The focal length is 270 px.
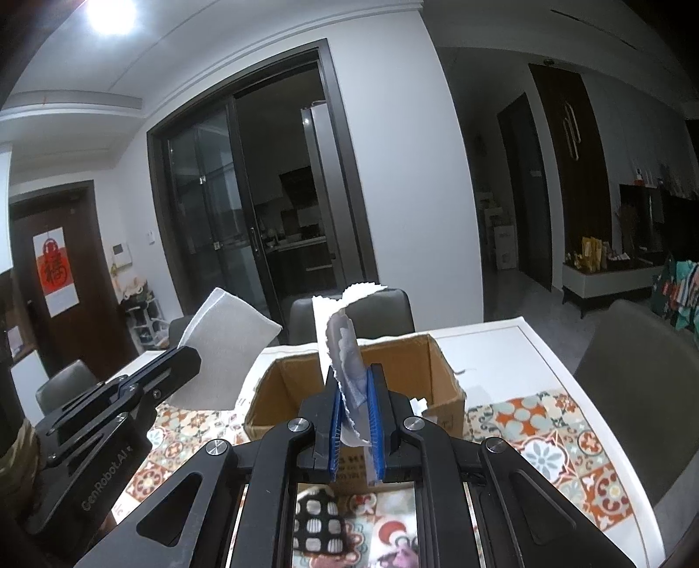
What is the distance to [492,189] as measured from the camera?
3.047 metres

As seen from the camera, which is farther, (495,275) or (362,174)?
(495,275)

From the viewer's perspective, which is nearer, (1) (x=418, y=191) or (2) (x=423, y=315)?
(1) (x=418, y=191)

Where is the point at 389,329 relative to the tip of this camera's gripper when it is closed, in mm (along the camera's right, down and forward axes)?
(96, 39, 580)

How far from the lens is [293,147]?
3145 mm

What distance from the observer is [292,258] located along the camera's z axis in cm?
357.0

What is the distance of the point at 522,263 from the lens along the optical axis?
9.661ft

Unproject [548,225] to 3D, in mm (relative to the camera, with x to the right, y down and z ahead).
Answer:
(1957, -761, 2108)

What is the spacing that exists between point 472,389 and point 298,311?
1.752 feet

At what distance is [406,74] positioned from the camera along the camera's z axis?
1.044m

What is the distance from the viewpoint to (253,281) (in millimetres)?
1772

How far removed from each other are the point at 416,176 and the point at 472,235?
43.0 cm

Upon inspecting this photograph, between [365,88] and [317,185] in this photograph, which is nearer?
[365,88]

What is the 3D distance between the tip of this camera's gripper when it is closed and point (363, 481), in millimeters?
227

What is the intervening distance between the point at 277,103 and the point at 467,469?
291.3 centimetres

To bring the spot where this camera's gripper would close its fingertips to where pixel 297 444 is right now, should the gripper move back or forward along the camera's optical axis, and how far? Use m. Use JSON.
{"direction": "back", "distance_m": 0.057}

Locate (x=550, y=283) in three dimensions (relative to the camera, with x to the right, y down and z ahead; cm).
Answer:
(205.4, -18.1, 226.5)

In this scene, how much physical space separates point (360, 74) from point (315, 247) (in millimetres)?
2504

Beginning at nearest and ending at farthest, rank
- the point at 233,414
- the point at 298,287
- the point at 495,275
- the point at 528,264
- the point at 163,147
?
the point at 233,414, the point at 163,147, the point at 528,264, the point at 495,275, the point at 298,287

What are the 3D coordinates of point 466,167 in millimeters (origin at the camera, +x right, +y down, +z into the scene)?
(588, -693, 1188)

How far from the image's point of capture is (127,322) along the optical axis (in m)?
1.698

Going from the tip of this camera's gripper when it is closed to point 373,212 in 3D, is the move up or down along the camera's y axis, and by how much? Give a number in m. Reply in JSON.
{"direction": "up", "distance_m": 0.501}

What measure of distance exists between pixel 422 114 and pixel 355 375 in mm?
1461

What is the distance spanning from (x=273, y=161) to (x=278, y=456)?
153.28 inches

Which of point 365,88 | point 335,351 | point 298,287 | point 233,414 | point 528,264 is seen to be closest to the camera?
point 335,351

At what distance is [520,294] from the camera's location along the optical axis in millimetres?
2389

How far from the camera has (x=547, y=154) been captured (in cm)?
172.3
